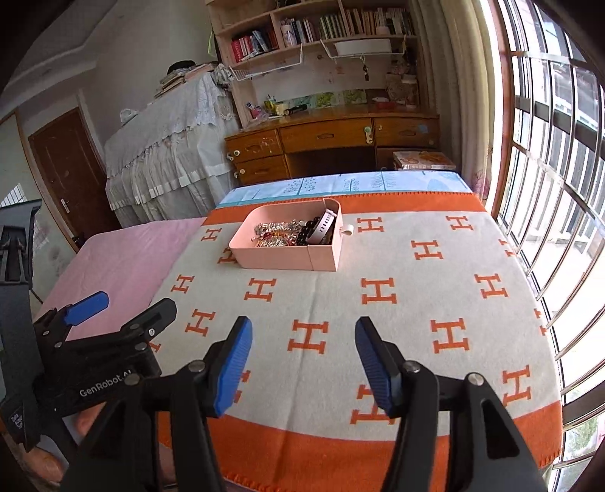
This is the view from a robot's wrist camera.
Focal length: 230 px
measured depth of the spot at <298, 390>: 22.6cm
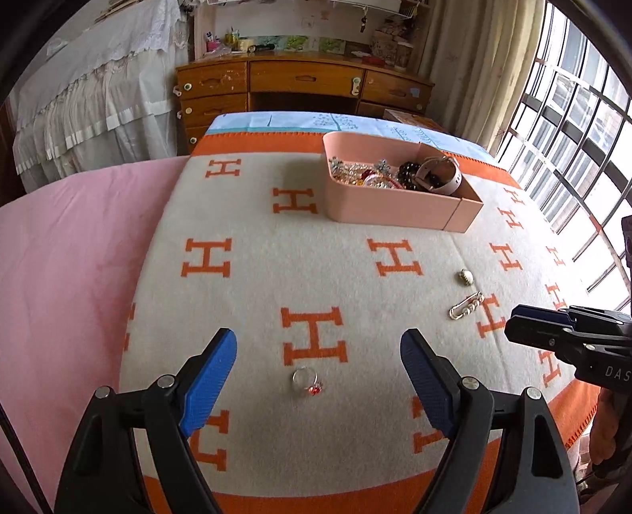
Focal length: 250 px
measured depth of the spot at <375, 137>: 29.7cm
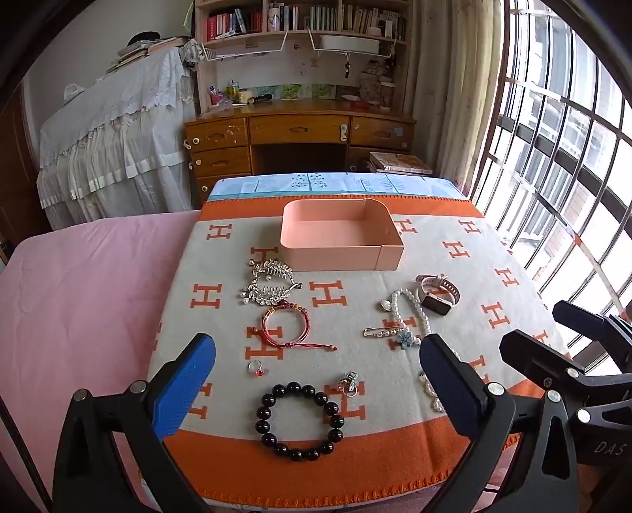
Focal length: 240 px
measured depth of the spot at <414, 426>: 20.7cm
